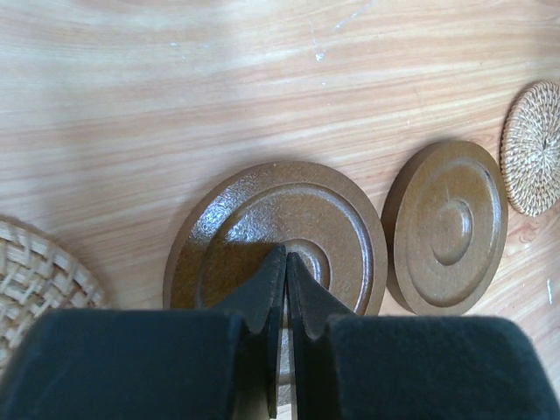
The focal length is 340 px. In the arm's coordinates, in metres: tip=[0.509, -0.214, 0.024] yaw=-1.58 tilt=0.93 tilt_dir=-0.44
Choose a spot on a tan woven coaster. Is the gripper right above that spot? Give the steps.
Tan woven coaster: pixel (532, 149)
Where the gripper would land: (275, 252)
Offset right in the picture ≈ 0.207 m
Offset up in the picture ≈ 0.064 m
Picture right, in the arm's axes = (cos(yaw), sin(yaw)) = (cos(-1.58), sin(-1.58)) = (-0.009, -1.000)
Picture up, in the arm's axes = (-sin(yaw), cos(yaw)) = (1.000, -0.009)
Move = offset right × picture right + offset up × picture up = 0.207 × (-0.009, -1.000) + 0.064 × (1.000, -0.009) = (0.062, -0.208) m
New position = tip + move = (0.509, -0.214) + (0.062, -0.208) = (0.571, -0.422) m
Length of the move = √(0.062² + (-0.208)²) = 0.217 m
Lined up (within 0.02 m)? 0.217 ≥ 0.02, so no
